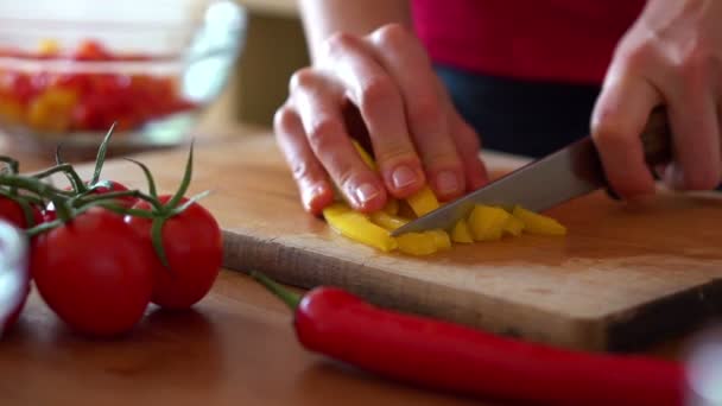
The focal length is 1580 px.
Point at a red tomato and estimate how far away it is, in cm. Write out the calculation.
Pixel: (94, 273)
Opposite edges: (55, 228), (137, 322)
Size in the image = √((137 - 55)² + (322 - 228)²) = 125 px
Real size ≈ 4.7 cm
Distance = focal length · real size / size in the image = 1580 · 4.7 / 125 = 59.4 cm
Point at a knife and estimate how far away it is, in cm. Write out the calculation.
Pixel: (548, 178)
Opposite edges: (391, 233), (669, 135)
Size in the image = √((669 - 391)² + (233 - 135)²) = 295 px
Real size ≈ 14.2 cm
Distance = focal length · real size / size in the image = 1580 · 14.2 / 295 = 76.1 cm
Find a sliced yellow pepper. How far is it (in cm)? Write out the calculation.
Pixel: (359, 227)
Opposite edges: (324, 209), (396, 247)
Size in the image = √((396 - 324)² + (247 - 209)²) = 81 px
Real size ≈ 3.6 cm
Distance = focal length · real size / size in the image = 1580 · 3.6 / 81 = 70.2 cm
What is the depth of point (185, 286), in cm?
62.6
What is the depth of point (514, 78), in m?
0.954
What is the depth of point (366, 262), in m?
0.668
